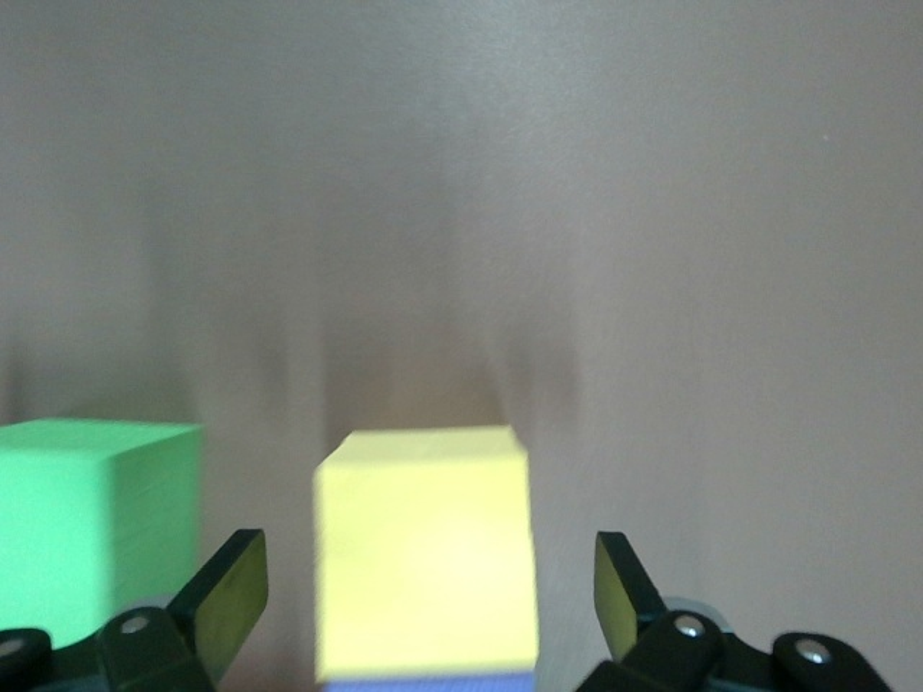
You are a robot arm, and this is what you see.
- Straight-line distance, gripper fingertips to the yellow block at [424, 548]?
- About 1.2 centimetres.
